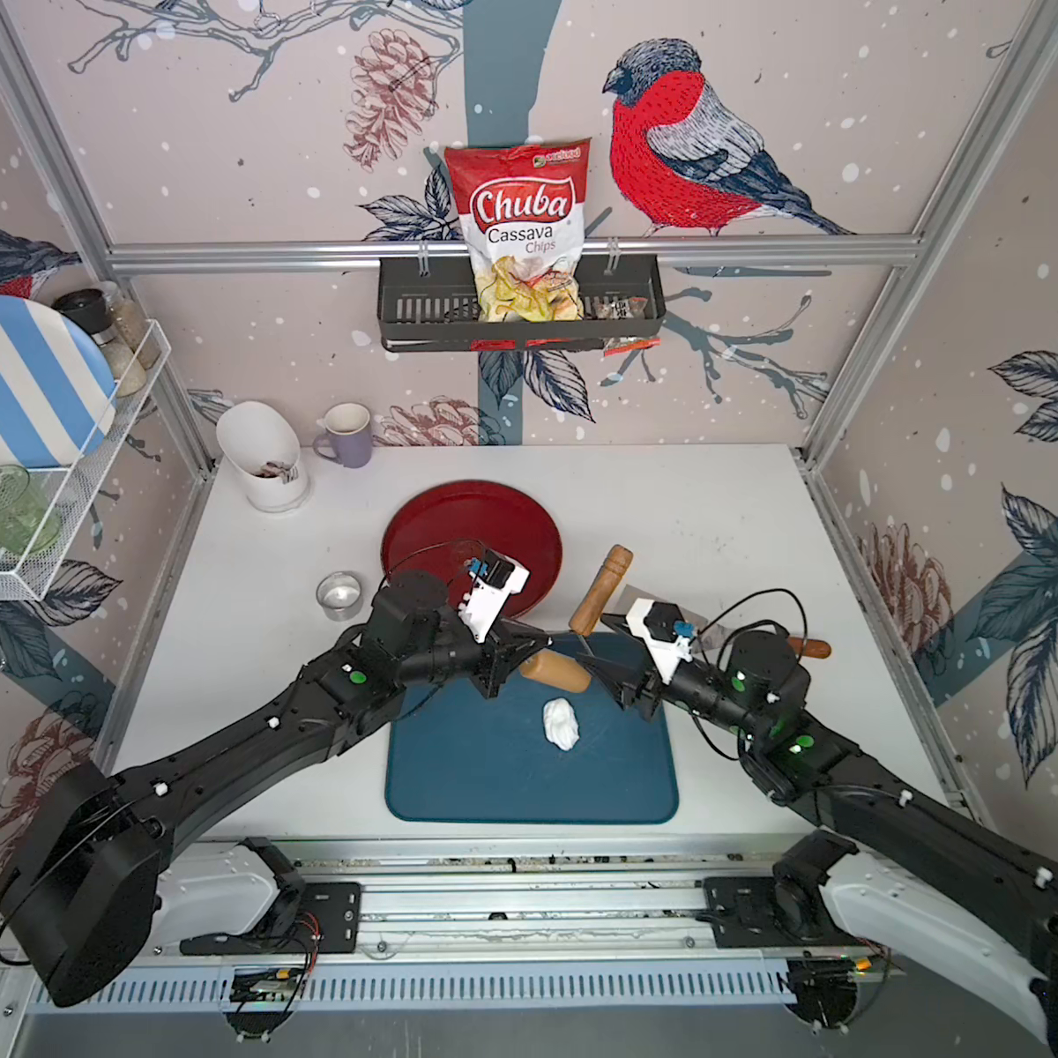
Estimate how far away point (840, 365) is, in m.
1.135
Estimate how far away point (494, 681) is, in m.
0.670
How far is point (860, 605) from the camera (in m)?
1.047
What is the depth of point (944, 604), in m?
0.942
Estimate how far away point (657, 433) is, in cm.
126.5
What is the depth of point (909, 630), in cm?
101.9
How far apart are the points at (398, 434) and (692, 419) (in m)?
0.574
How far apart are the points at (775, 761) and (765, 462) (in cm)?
75.3
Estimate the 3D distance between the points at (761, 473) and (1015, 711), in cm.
53.0
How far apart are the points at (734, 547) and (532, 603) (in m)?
0.383
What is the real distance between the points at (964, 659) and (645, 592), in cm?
44.4
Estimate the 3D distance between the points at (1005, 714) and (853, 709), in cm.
17.4
